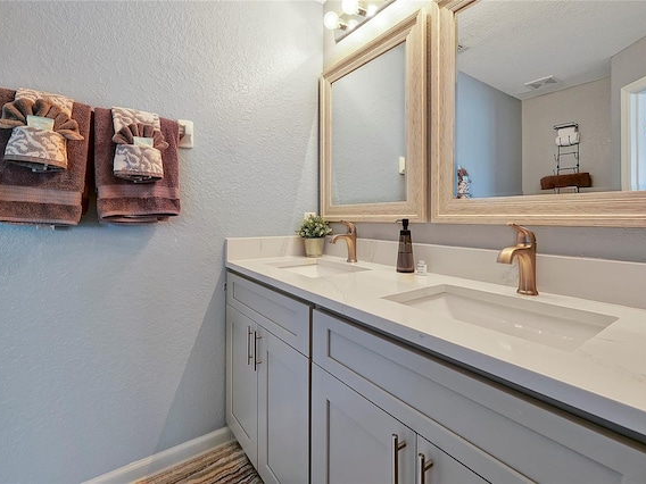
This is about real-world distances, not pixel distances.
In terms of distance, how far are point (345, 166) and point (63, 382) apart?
56.3 inches

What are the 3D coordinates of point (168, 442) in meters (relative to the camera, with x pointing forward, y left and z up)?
(1.40, 0.64, -0.84)

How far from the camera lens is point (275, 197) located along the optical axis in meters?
1.64

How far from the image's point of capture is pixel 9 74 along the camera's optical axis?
3.57 feet

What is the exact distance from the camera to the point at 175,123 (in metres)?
1.31

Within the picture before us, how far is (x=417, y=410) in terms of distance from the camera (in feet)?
2.03

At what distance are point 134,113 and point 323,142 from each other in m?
0.87

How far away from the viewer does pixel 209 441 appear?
1.48 meters

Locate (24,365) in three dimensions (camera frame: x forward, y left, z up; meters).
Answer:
(1.14, 1.01, -0.42)

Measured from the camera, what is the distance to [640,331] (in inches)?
23.7

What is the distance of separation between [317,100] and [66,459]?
6.11ft

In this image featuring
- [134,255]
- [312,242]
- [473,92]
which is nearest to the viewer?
[473,92]

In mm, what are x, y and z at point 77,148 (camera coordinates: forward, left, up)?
(1106, 803, 308)

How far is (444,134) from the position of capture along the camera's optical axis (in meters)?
1.17

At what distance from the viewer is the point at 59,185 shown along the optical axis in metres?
1.07

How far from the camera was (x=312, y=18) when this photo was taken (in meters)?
1.72

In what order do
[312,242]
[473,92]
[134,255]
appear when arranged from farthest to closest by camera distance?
1. [312,242]
2. [134,255]
3. [473,92]

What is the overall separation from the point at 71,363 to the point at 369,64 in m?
1.70

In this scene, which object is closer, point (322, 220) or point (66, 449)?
point (66, 449)

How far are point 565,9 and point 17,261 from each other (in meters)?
1.82

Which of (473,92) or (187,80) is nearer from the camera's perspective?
(473,92)

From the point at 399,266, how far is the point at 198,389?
40.7 inches

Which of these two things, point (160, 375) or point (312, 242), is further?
point (312, 242)
